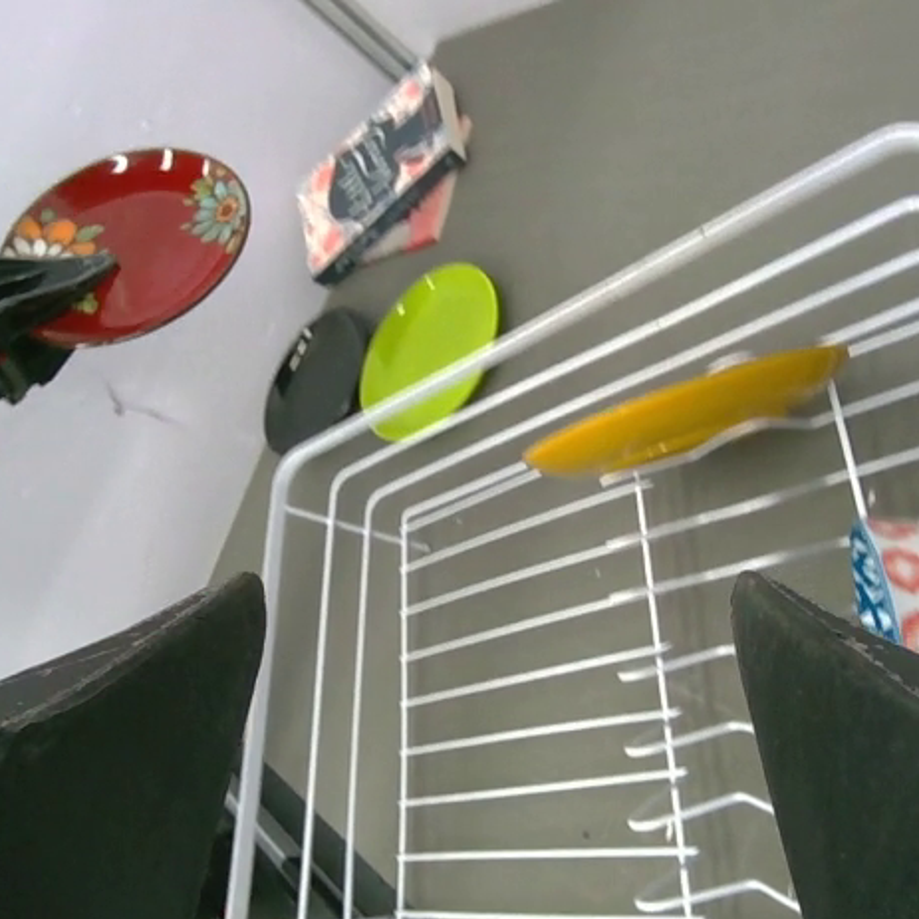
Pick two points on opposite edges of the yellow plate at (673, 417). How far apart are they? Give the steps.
Physical size ≈ 13.7 cm
Opposite edges: (534, 466), (843, 363)
Apparent size = √((843 - 534)² + (466 - 363)²) = 326 px
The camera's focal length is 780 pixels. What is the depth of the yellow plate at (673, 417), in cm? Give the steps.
Distance from the camera = focal length · physical size / apparent size = 780 · 13.7 / 326 = 32.8 cm
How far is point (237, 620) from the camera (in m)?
0.132
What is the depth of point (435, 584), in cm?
53.8
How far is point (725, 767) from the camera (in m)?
0.366
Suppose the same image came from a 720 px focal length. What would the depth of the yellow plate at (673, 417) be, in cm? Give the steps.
Distance from the camera = focal length · physical size / apparent size = 720 · 13.7 / 326 = 30.3 cm
